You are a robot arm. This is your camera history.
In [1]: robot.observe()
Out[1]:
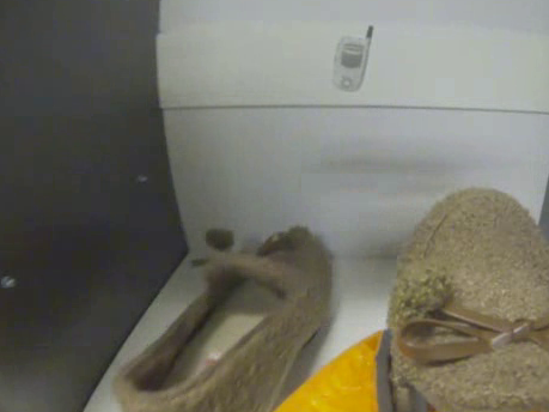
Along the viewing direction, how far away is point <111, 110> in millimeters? 264 mm
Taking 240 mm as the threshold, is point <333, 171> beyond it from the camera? yes
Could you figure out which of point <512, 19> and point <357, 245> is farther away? point <357, 245>
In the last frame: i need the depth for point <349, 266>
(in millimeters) 345 mm
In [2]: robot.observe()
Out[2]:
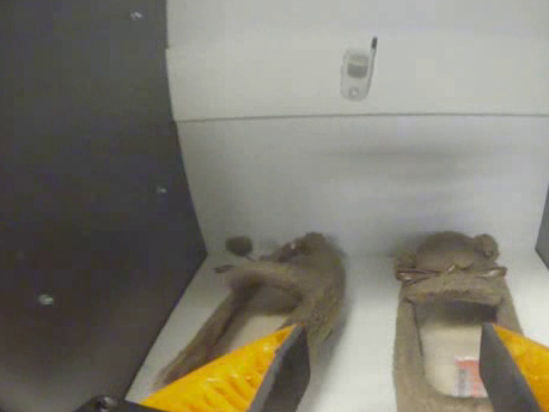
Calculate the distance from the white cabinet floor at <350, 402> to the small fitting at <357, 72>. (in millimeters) 275 mm
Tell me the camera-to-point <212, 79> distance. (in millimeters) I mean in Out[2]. 319 mm
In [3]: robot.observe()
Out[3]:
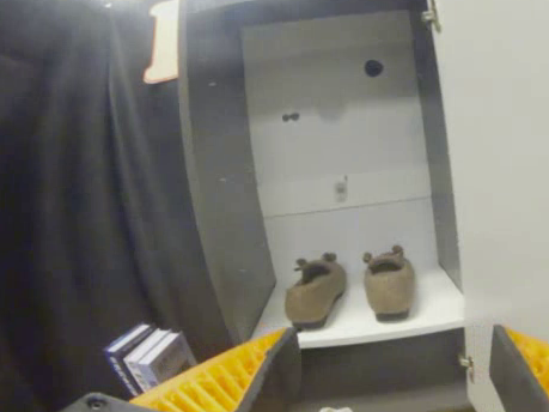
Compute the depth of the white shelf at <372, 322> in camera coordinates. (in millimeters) 568 mm
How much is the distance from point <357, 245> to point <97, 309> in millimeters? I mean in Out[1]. 234 mm
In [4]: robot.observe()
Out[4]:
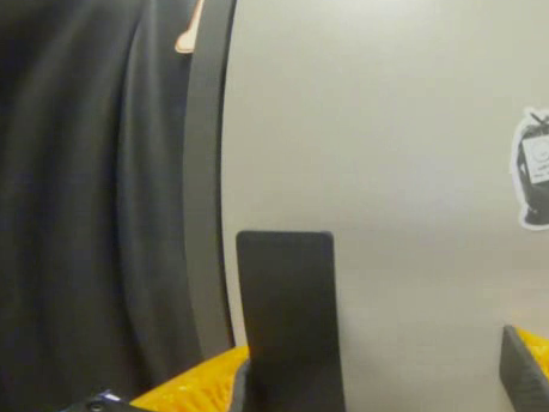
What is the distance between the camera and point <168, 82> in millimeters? 742 mm
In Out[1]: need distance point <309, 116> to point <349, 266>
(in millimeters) 154 mm
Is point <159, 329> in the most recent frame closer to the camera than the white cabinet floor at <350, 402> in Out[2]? no
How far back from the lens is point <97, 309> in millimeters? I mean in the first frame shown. 251 mm
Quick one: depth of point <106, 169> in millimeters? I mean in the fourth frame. 749 mm
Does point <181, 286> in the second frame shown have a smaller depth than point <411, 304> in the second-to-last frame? yes
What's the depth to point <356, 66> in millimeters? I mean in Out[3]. 733 mm
